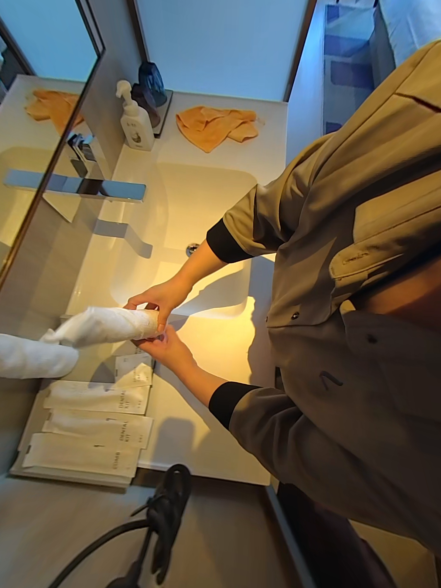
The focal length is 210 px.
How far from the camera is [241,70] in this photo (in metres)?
1.006

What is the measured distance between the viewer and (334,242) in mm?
239

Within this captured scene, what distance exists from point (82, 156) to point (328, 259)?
24.64 inches

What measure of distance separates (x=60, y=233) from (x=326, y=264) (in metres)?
0.573

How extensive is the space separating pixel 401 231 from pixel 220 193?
64.8 cm

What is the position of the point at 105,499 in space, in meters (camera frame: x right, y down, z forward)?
(-0.216, 0.387, 0.403)

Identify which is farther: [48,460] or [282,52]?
[282,52]

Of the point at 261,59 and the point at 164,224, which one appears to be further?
the point at 261,59

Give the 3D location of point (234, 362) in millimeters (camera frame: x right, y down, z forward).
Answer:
(36, 172, 536)

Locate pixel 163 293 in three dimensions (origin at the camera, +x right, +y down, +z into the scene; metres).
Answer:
(-0.110, -0.001, 0.415)

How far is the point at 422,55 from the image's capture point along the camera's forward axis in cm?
15.9

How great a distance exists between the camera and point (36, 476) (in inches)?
16.76

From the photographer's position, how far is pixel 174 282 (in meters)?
0.416

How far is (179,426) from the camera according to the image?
19.26 inches

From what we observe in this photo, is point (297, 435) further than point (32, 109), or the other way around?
point (32, 109)

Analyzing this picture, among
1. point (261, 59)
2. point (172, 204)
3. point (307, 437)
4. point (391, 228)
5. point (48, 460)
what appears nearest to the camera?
point (391, 228)

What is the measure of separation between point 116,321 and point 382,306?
33.4 cm

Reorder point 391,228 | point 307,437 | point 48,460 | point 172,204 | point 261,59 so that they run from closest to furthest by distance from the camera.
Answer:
point 391,228 < point 307,437 < point 48,460 < point 172,204 < point 261,59

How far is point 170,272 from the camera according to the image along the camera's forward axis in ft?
2.444

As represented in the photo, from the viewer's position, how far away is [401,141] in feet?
0.548

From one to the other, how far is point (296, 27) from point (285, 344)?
129.8cm

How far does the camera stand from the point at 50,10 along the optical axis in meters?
0.793

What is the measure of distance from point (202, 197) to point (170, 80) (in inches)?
29.38
